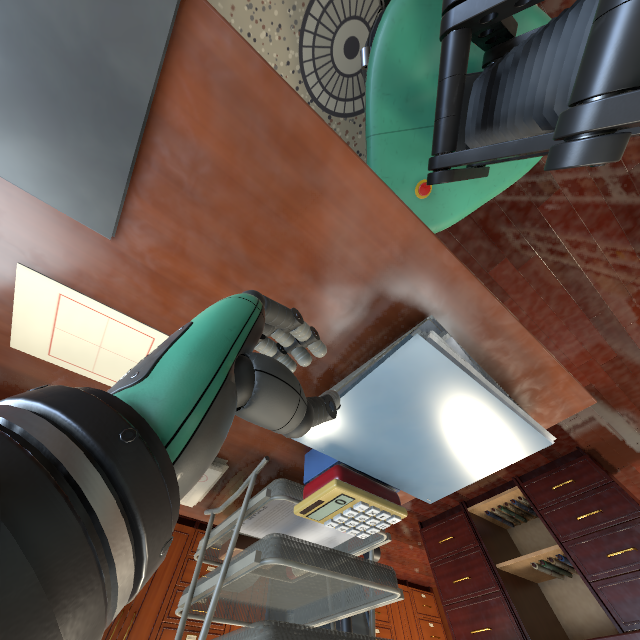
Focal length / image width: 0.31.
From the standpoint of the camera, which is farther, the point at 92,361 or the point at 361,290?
the point at 92,361

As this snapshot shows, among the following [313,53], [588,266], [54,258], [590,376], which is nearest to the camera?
[54,258]

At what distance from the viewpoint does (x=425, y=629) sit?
2717 millimetres

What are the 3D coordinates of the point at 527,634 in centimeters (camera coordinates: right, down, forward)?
(129.0, 195.5, 140.0)

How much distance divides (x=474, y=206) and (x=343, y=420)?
2.400 feet

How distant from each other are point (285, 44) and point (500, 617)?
3210 mm

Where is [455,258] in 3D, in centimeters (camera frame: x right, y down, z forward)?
(15.5, -7.0, 25.8)

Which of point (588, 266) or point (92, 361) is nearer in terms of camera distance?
point (92, 361)

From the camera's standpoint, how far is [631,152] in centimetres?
81.8

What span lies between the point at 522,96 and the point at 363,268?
44.7 centimetres

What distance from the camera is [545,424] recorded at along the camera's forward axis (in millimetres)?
398

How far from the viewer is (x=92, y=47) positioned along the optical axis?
6.82 inches

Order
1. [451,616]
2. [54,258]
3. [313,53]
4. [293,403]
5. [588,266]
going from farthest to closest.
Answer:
[451,616]
[588,266]
[313,53]
[54,258]
[293,403]

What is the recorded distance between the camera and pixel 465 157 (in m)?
0.40

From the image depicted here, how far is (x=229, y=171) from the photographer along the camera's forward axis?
8.50 inches

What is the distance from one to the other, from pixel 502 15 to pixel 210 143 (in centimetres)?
49.4

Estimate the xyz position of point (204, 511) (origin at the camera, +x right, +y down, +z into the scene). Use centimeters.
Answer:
(-27.0, 44.7, 52.6)

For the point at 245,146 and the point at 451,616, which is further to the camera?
the point at 451,616

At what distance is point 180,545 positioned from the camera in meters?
1.95

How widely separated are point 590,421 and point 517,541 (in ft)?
4.66

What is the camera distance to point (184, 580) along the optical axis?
1.82 meters

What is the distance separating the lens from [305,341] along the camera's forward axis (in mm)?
192

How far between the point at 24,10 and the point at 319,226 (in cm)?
26.0
